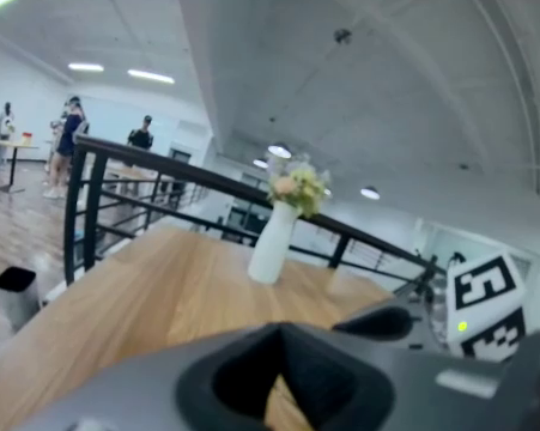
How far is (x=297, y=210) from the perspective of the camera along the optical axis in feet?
1.599

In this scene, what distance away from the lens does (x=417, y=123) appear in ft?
9.373

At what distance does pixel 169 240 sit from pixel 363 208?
7.302m

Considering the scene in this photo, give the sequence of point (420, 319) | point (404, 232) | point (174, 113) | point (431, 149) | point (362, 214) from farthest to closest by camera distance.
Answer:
point (362, 214)
point (404, 232)
point (174, 113)
point (431, 149)
point (420, 319)

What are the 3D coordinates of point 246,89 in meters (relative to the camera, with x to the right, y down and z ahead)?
(-0.542, -2.818, 3.618)

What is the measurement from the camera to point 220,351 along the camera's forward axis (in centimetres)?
6.0

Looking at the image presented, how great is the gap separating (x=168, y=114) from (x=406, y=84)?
5376 millimetres

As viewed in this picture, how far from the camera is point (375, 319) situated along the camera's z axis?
0.552ft

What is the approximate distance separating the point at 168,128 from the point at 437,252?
8933 mm

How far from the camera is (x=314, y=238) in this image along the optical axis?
7789 millimetres

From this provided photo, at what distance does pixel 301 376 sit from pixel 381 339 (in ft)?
0.399

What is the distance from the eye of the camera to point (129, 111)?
381.6cm

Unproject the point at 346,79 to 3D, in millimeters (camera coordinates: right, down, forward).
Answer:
(1292, -2393, 2623)

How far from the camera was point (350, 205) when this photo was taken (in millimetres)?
7016

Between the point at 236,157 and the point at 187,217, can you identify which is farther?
the point at 236,157

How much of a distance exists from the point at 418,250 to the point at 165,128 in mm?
8567

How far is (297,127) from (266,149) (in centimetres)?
170.8

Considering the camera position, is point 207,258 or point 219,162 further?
point 219,162

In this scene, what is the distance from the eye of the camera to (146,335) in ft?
0.636

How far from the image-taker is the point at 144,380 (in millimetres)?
34

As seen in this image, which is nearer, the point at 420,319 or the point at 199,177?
the point at 420,319

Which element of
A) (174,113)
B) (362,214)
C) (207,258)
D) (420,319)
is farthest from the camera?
(362,214)

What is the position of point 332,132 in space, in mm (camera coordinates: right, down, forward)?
(1621, -2230, 4453)
